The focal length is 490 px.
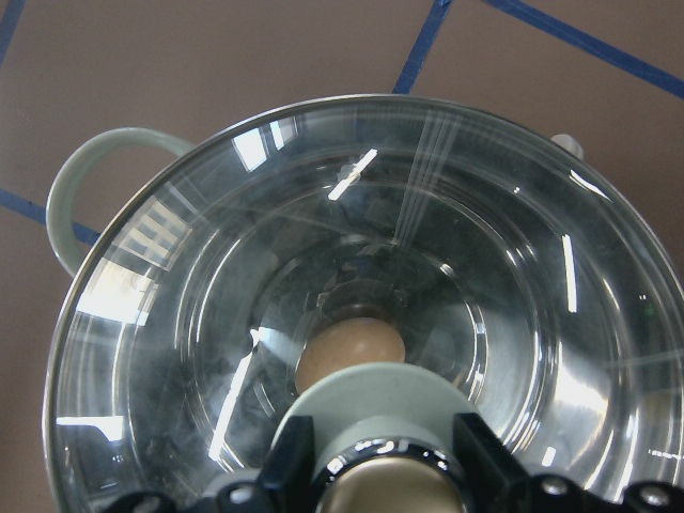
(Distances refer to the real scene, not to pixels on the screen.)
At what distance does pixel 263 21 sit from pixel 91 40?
0.354ft

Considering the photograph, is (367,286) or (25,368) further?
(25,368)

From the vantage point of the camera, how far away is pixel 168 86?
0.308m

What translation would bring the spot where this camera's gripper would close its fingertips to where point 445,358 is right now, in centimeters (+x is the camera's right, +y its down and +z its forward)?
(4.1, -0.4, 10.4)

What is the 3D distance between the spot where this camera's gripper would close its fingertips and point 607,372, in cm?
10.3

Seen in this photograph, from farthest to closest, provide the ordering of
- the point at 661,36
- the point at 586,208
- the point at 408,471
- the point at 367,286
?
the point at 661,36
the point at 367,286
the point at 586,208
the point at 408,471

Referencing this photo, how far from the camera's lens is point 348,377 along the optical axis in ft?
0.460

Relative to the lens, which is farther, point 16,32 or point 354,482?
point 16,32

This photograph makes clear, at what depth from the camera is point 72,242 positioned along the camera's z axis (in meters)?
0.200

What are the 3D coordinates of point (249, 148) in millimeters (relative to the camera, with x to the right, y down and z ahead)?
(-37, -39, 183)

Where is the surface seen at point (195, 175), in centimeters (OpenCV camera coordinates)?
(-5.6, -2.8, 18.1)

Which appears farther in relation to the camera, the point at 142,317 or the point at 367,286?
the point at 367,286

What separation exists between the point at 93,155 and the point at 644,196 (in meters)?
0.311

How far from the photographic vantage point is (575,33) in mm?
302

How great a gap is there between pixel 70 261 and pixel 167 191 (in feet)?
0.183

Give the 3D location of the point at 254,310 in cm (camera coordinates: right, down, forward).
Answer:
(-4.6, 2.8, 24.0)

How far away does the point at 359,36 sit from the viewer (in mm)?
304

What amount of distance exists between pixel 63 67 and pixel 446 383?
305mm

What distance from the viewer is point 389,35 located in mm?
304

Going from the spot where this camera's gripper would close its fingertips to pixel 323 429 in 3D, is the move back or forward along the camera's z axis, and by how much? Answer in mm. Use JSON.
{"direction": "back", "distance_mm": 23}

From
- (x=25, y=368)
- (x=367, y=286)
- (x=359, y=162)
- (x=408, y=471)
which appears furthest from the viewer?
(x=25, y=368)

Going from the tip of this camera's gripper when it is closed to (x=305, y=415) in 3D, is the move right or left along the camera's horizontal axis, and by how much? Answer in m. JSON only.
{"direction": "left", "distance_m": 0.023}

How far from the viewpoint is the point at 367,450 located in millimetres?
124

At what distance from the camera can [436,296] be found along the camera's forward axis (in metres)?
0.257

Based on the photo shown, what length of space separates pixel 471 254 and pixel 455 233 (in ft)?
0.047

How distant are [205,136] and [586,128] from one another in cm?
23.8

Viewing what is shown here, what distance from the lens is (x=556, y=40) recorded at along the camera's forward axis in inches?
11.91
